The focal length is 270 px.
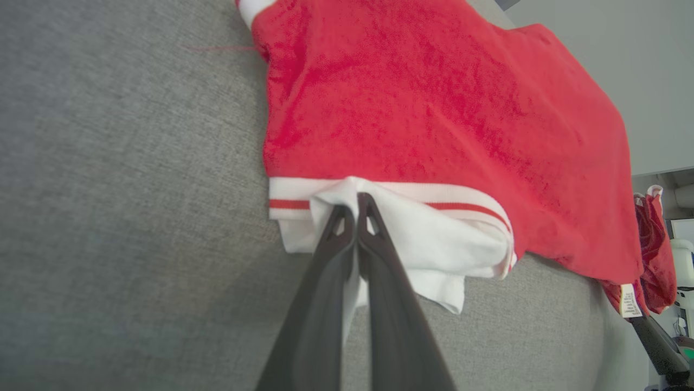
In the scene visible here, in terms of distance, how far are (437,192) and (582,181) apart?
153 millimetres

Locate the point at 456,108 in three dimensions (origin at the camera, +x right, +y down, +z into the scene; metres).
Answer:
(0.064, -0.045, 0.152)

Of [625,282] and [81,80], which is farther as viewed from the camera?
[625,282]

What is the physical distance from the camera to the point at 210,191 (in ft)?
0.325

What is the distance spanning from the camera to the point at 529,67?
180mm

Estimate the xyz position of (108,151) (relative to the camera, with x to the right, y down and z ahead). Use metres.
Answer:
(-0.079, -0.012, 0.085)

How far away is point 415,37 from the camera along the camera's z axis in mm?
136

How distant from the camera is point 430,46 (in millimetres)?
140

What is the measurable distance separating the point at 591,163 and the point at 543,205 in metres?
0.061

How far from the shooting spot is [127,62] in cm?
9.0

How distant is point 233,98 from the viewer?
0.107 m

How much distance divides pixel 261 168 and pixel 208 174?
0.067 ft

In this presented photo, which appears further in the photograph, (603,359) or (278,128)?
(603,359)

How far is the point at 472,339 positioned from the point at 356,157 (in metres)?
0.139

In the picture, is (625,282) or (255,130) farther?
(625,282)

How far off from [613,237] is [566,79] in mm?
161

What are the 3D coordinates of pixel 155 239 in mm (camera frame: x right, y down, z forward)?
(-66, 18, 89)

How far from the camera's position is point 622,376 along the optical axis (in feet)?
1.066

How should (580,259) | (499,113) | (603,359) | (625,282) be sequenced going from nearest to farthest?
(499,113)
(580,259)
(625,282)
(603,359)

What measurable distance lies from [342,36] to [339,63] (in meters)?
0.012

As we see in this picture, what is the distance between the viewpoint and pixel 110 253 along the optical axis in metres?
0.083

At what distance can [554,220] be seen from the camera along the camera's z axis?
184mm

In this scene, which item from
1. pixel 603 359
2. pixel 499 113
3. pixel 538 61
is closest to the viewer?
pixel 499 113
